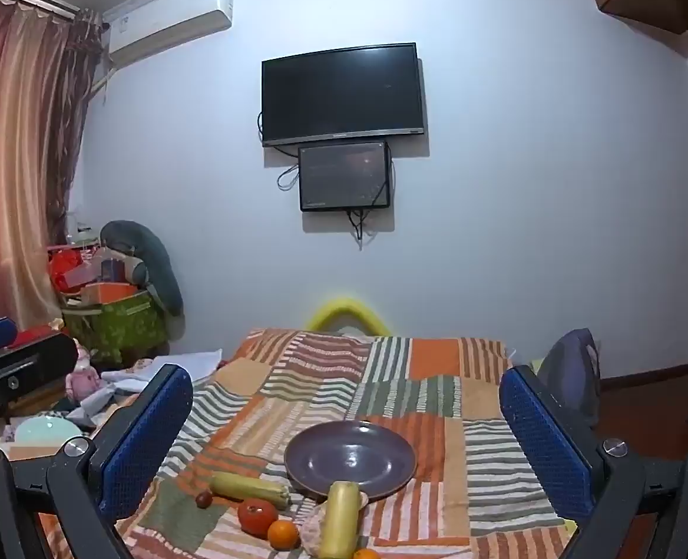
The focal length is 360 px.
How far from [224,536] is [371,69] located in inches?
64.50

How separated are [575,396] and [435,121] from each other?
1332mm

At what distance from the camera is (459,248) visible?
5.058 feet

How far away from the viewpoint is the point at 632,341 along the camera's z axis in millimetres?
1451

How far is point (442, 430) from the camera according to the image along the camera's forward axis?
0.576 meters

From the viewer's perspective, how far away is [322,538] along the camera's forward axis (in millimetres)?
323

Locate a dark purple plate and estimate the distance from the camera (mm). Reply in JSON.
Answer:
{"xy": [350, 459], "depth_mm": 511}

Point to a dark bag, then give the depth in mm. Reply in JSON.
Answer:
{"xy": [571, 367], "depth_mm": 1304}

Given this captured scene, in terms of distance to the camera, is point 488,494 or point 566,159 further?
point 566,159

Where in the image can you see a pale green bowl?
(47, 432)

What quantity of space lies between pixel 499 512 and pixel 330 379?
1.576 ft

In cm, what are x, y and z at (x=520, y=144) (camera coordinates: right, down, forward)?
(78.6, -59.5, 140.7)

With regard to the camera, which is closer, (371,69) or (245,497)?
(245,497)

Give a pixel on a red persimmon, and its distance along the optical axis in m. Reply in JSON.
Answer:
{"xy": [257, 516], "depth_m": 0.351}

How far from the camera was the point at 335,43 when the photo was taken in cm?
147.0

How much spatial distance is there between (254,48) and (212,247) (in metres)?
1.049

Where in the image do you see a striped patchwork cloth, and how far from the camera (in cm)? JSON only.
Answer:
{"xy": [415, 367], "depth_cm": 78.1}

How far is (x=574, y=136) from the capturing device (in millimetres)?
1343

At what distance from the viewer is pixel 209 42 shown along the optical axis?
5.153 ft

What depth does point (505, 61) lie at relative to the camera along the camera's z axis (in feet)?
4.407

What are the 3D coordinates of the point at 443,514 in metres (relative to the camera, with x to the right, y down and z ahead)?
(0.125, 0.298, 0.379)

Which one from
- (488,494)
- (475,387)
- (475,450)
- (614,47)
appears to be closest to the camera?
(488,494)
